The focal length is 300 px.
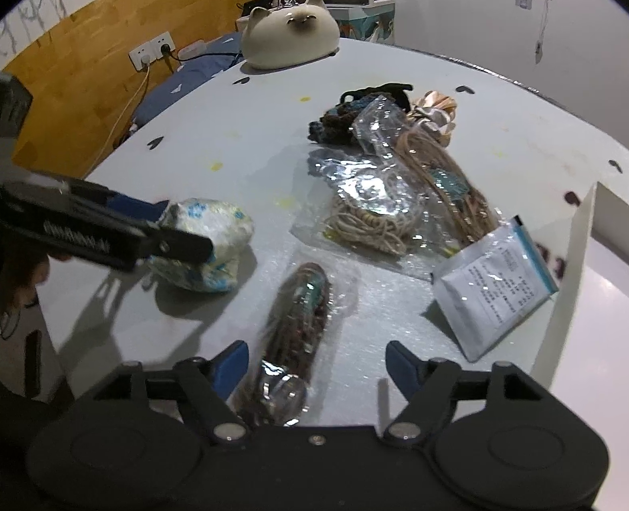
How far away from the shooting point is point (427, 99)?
0.283 metres

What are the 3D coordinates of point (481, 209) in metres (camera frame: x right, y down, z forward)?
(0.129, -0.037, 0.204)

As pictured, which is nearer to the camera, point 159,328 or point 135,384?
point 135,384

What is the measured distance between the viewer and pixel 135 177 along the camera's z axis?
0.339 metres

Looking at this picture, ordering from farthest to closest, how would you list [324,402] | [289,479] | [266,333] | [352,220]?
[352,220]
[266,333]
[324,402]
[289,479]

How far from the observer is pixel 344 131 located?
0.247 meters

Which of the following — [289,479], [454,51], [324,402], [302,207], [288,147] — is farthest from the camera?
[454,51]

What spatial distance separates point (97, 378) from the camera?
7.71 inches

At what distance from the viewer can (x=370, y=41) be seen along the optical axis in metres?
0.844

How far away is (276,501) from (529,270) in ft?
0.736

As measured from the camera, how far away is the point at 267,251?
23.9 cm

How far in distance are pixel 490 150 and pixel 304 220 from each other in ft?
0.723

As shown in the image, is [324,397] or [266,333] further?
[266,333]

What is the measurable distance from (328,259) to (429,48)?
113.8 centimetres

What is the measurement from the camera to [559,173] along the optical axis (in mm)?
246

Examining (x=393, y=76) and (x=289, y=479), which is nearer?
(x=289, y=479)

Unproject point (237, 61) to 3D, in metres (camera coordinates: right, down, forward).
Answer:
(-0.231, -0.581, 0.731)

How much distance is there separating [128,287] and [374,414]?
0.785 feet

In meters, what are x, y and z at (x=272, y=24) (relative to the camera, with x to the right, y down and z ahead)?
(-0.070, -0.381, 0.377)

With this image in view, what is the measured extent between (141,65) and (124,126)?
228 millimetres

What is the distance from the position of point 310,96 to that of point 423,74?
18.7cm

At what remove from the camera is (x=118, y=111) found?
78.2cm

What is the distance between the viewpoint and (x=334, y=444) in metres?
0.050
